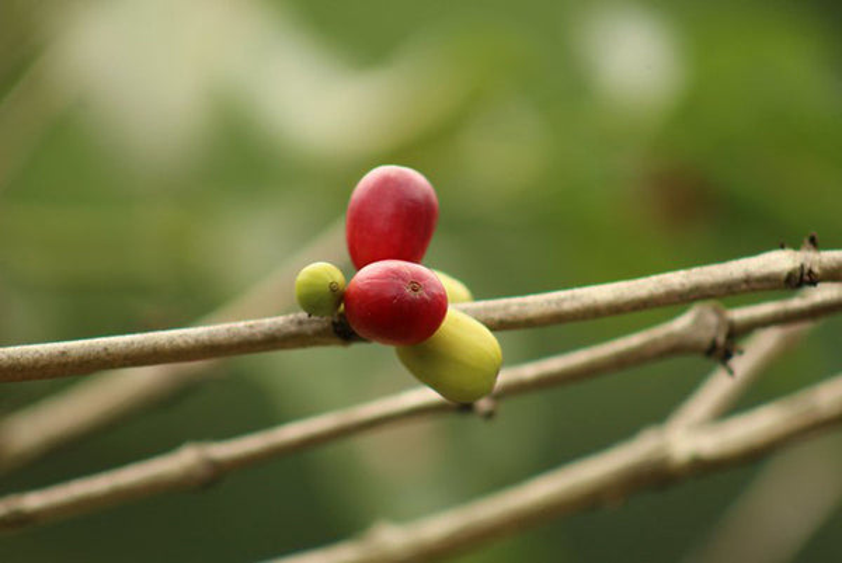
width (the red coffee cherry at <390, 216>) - 0.5 inches
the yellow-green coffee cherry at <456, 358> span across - 0.5 inches
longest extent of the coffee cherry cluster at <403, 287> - 1.3 inches
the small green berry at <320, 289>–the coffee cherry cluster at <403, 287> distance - 0.4 inches
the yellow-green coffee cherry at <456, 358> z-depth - 7.5 inches
